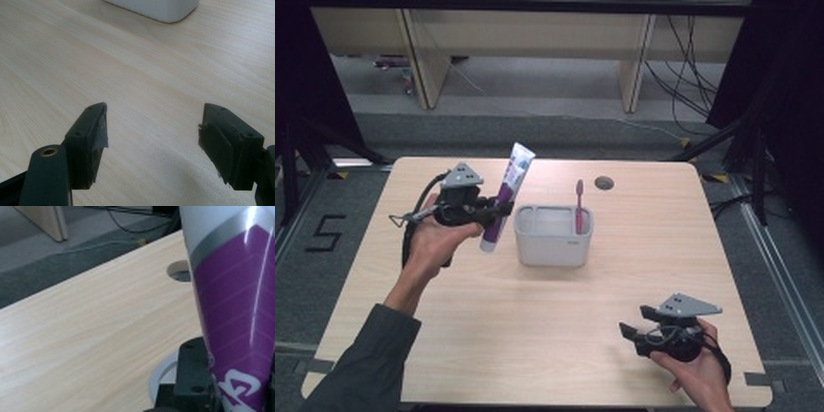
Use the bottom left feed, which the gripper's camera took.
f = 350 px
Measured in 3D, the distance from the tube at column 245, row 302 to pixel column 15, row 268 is 5.7 ft.
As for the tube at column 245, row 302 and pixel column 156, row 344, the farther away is pixel column 156, row 344.
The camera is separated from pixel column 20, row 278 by 5.4 ft.
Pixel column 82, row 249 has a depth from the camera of 5.9 ft.
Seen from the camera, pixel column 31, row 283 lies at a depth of 5.3 ft.
